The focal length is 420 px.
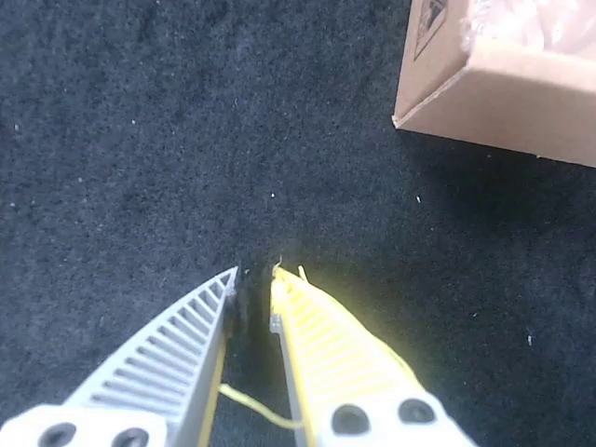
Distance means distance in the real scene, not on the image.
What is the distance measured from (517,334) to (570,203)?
0.047m

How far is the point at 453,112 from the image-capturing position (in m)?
0.112

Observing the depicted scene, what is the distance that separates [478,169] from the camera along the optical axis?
0.140 metres

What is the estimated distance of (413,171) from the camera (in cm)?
13.9

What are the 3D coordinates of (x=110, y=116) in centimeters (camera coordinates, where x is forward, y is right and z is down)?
(13.7, -5.7, -3.2)

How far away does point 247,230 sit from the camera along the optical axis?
0.136 m

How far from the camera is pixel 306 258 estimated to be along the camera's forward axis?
0.445ft

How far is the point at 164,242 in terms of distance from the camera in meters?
0.135

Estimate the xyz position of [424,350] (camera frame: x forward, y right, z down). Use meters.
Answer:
(0.135, 0.043, 0.042)

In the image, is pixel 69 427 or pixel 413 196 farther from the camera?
pixel 413 196

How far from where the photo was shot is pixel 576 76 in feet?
0.272

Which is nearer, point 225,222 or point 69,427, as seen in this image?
point 69,427

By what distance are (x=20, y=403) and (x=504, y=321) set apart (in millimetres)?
153

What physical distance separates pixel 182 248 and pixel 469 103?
9.2 cm

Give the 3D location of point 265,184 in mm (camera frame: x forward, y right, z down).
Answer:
(137, -7, -11)

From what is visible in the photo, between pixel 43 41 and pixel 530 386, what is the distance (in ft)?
0.631

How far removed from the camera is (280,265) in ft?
0.443

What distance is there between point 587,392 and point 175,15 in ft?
0.596

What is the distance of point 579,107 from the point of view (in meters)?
0.092

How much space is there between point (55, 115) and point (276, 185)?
0.244 feet
